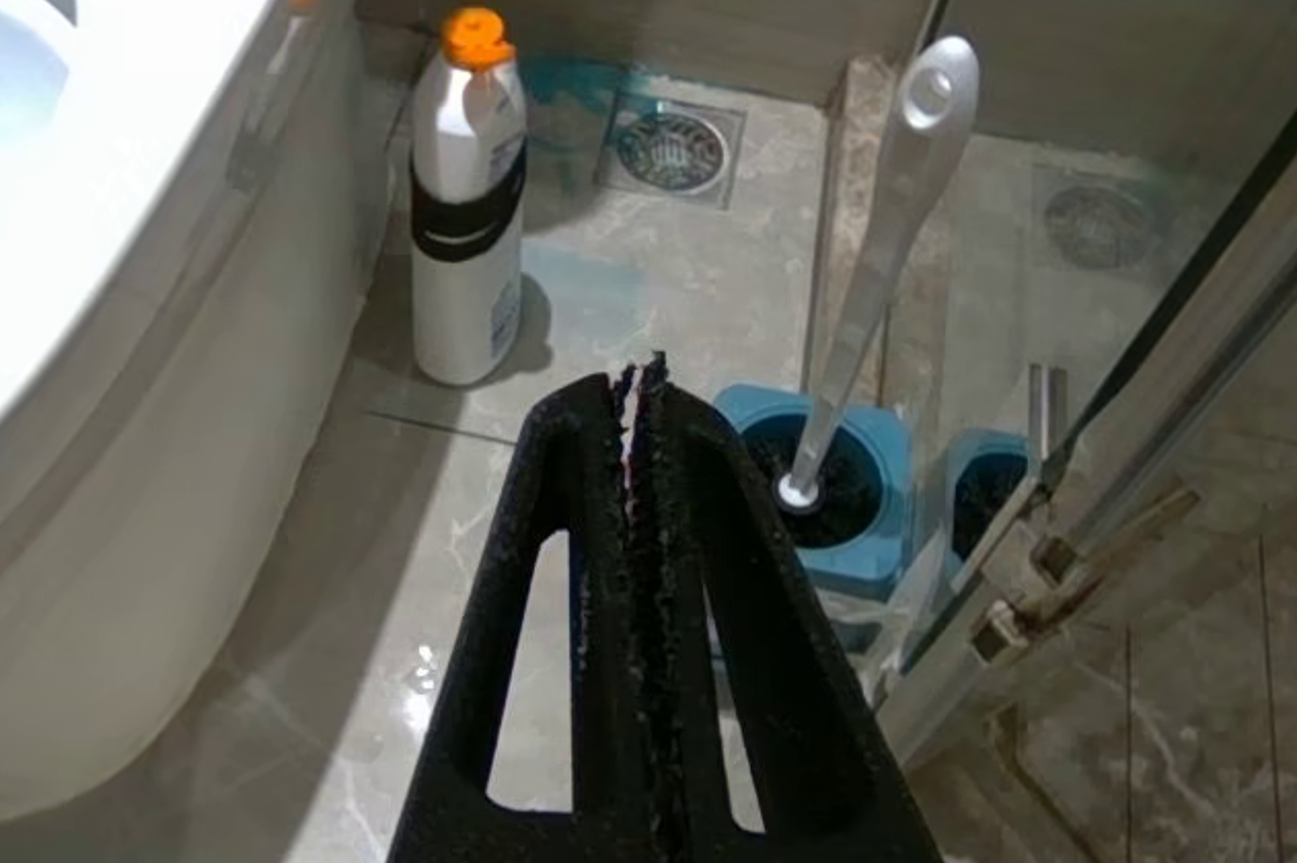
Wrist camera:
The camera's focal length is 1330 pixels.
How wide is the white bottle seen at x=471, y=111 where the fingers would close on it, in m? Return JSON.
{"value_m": 0.060}

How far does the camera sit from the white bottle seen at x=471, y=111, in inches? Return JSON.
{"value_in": 26.9}

